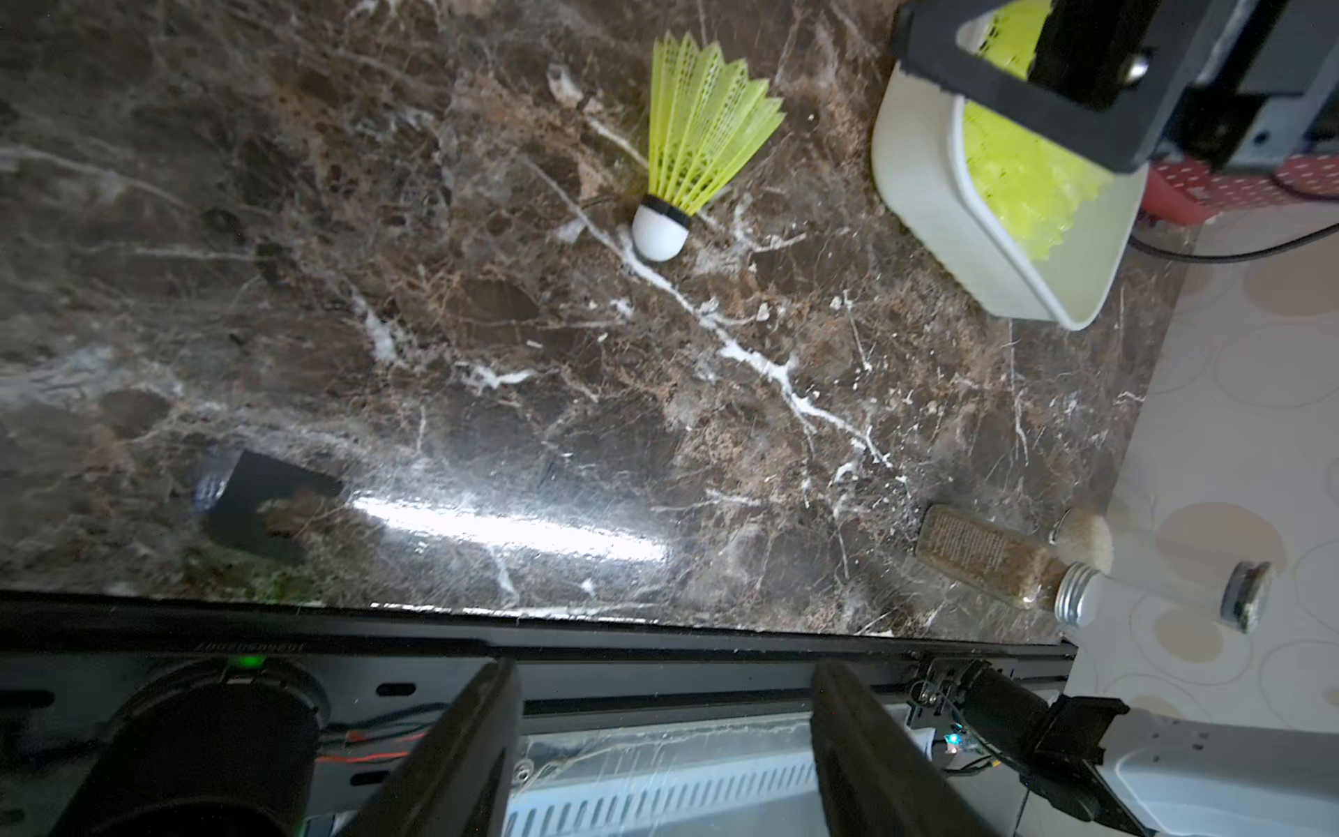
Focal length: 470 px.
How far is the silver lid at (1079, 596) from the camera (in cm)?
30.8
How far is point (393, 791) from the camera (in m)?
0.063
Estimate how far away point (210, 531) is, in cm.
17.6
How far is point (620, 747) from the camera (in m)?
0.285
